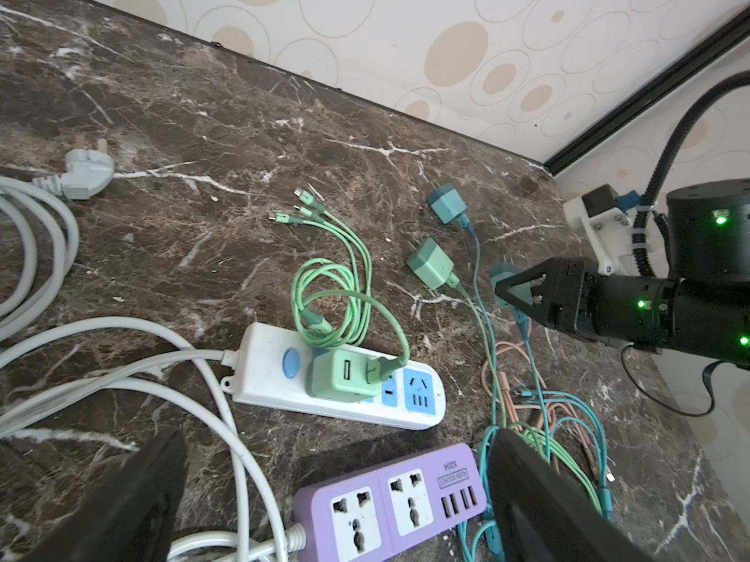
<question>If a cloth is pulled across the picture starting from the right edge, which gets covered first: the purple power strip located at (x=380, y=518) or the white power strip located at (x=263, y=381)?</question>
<answer>the purple power strip</answer>
<question>Suppose the picture is reflected across a vertical line. Would the white power strip located at (x=263, y=381) then sit to the right or left of the purple power strip located at (x=380, y=518)?</question>
<answer>right</answer>
<question>Ranking the objects by how close they appear to the image's bottom edge, closest first, does the green adapter located at (x=343, y=376) rank above the purple power strip located at (x=380, y=518)?</question>
<answer>no</answer>
